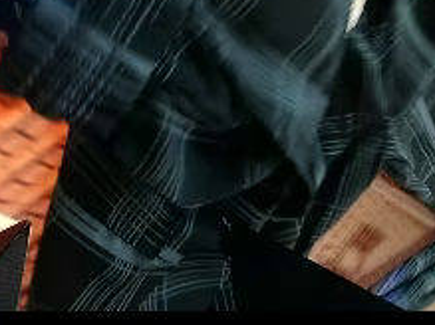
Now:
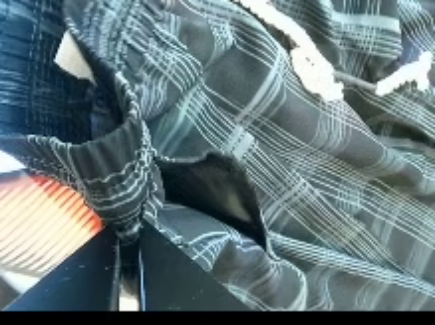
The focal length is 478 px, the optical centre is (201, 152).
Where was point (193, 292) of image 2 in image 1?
on the gripper
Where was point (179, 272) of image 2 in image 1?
on the gripper
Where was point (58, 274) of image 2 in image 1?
on the gripper
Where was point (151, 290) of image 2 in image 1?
on the gripper
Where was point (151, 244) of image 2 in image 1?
on the gripper
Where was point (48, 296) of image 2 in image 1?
on the gripper
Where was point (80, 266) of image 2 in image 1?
on the gripper
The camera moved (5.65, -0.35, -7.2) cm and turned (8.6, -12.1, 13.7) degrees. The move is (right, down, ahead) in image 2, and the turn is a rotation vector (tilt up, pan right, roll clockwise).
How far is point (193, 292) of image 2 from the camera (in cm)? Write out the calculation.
Match in image 1: it moves with the camera, so can't triangulate
Depth by eye: about 10.6 cm
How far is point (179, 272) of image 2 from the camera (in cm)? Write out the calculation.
Match in image 1: it moves with the camera, so can't triangulate
Depth by eye: about 11.7 cm
